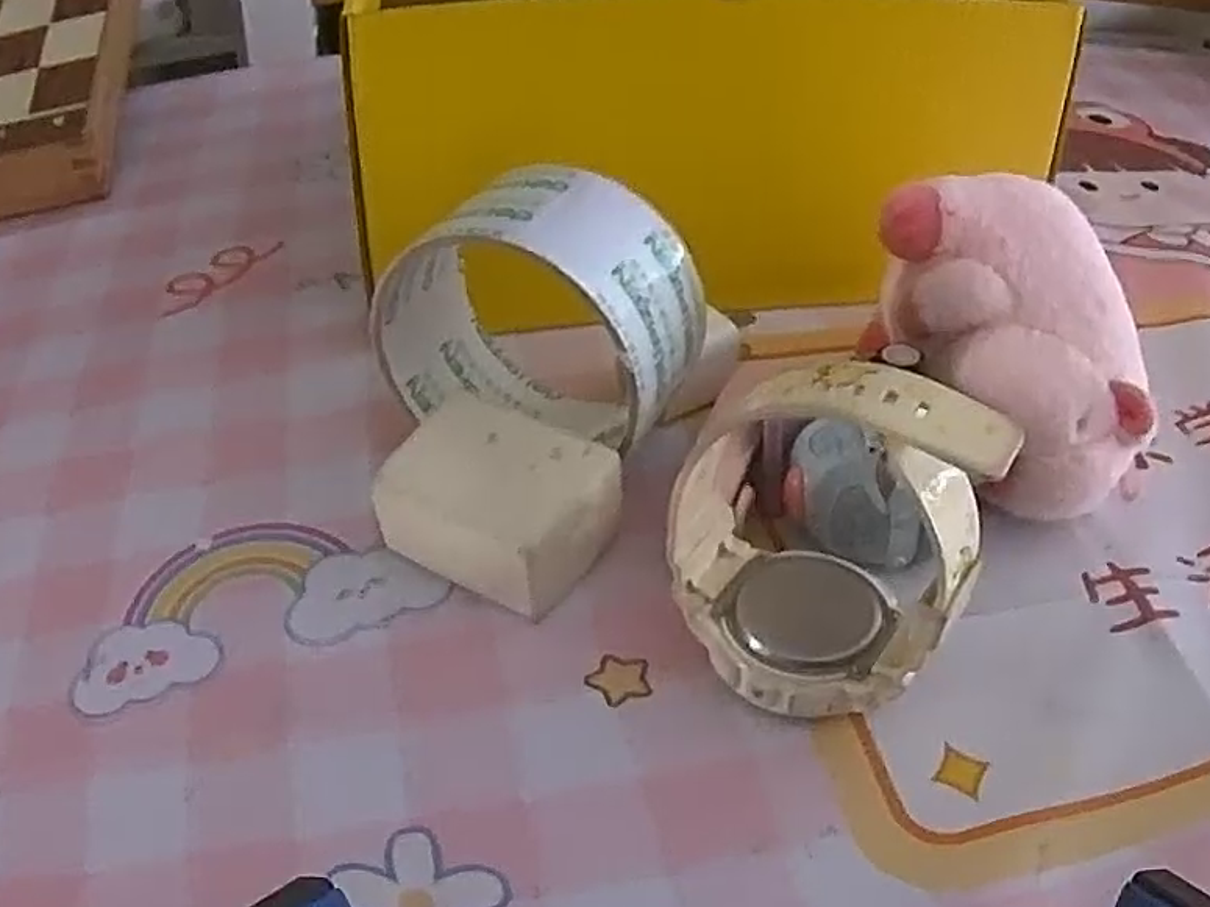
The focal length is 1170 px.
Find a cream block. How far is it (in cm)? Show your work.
Pixel: (495, 515)
Edges: (397, 448), (604, 551)
Span in the image = √((604 - 397)² + (551 - 448)²) = 231 px
Real span ≈ 6.0 cm
Distance from the camera = focal length × real span / span in the image = 1170 × 6.0 / 231 = 30.4 cm
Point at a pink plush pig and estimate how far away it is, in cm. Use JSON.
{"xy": [1023, 369], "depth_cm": 29.9}
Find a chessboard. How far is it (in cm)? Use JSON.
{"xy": [0, 11], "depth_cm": 42.5}
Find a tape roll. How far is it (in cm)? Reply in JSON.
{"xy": [537, 322], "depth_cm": 38.0}
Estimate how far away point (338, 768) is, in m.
0.255
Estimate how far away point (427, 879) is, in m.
0.237
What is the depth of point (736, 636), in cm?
27.2
